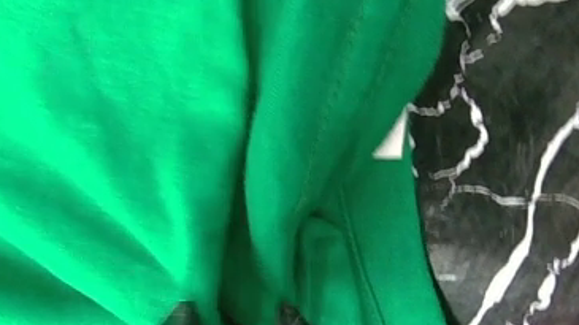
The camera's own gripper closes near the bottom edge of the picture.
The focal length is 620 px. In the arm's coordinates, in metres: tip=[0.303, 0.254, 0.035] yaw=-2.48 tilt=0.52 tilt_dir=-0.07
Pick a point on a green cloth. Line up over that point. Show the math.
Green cloth: at (54, 95)
Going straight down, the gripper lands at: (253, 294)
Gap right in the picture ~ -0.046 m
Gap up in the picture ~ 0.048 m
Picture right, in the arm's axes = (cos(yaw), sin(yaw)) = (cos(-2.48), sin(-2.48)) = (-0.789, -0.614)
Picture up, in the arm's axes = (-sin(yaw), cos(yaw)) = (0.614, -0.789)
Move = gap right * picture right + gap up * picture up = -0.046 * (-0.789, -0.614) + 0.048 * (0.614, -0.789) = (0.066, -0.010) m
Goal = tip + move = (0.303, 0.254) + (0.066, -0.010) = (0.369, 0.244) m
Distance to move = sqrt(0.066**2 + (-0.010)**2) = 0.067 m
Lined up to begin with (within 0.02 m)? 0.067 >= 0.02, so no
